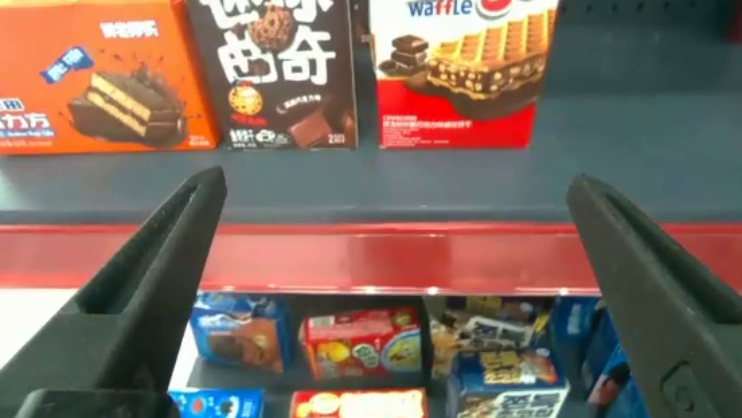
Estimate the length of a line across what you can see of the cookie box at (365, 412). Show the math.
Real size ≈ 14.9 cm
Edge pixels: (289, 412), (426, 412)
Size in the image = 426 - 289 = 137 px
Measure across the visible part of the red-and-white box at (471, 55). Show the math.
Real size ≈ 9.6 cm
Edge pixels: (374, 55), (546, 55)
Size in the image = 546 - 374 = 172 px
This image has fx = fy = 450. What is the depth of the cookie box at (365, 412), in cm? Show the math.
Depth = focal length * real size / size in the image = 450 * 14.9 / 137 = 48.9 cm
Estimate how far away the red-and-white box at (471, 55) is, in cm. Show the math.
Depth = focal length * real size / size in the image = 450 * 9.6 / 172 = 25.1 cm
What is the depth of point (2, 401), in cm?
6.2
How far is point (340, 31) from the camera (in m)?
0.245
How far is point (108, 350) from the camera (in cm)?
7.0
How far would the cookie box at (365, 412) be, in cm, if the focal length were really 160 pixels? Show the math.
Depth = focal length * real size / size in the image = 160 * 14.9 / 137 = 17.4 cm
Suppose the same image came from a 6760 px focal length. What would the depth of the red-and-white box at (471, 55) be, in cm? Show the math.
Depth = focal length * real size / size in the image = 6760 * 9.6 / 172 = 377.3 cm
